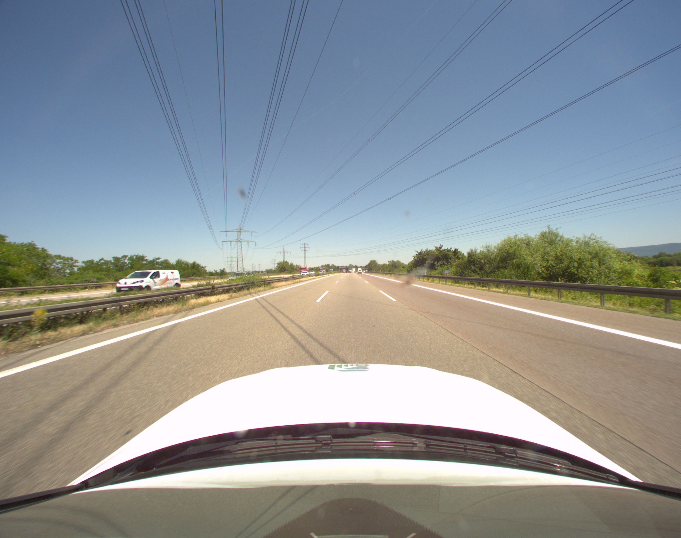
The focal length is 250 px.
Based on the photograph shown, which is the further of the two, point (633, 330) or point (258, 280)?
point (258, 280)

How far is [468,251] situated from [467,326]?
24.0 meters

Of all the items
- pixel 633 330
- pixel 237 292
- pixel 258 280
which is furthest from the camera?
pixel 258 280

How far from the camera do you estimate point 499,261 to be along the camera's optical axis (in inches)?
911

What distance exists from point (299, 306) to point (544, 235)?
2574 centimetres

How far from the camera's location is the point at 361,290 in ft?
63.1

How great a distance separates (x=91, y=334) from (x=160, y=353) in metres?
3.66

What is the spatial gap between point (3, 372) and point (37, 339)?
2.70m

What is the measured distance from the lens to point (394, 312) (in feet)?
29.9

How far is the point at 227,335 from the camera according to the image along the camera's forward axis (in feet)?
20.4

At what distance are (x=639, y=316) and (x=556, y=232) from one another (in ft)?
65.3

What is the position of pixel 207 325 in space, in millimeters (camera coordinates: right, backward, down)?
(-4076, -7527, 1692)

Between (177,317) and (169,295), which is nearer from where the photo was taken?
(177,317)

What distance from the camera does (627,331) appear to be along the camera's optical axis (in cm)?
594

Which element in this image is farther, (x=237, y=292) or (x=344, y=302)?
(x=237, y=292)

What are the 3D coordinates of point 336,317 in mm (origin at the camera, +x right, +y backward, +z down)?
(-272, -8282, 1611)

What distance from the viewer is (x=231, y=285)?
16884mm

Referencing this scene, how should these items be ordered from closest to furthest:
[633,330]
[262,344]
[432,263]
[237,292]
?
1. [262,344]
2. [633,330]
3. [237,292]
4. [432,263]

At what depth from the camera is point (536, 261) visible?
20864 mm

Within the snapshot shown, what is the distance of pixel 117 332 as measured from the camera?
22.2 ft

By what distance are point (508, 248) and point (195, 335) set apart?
24.3m

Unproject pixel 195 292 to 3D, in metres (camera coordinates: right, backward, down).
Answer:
(-7.61, -12.98, 1.26)

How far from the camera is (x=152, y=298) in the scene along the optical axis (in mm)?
10079
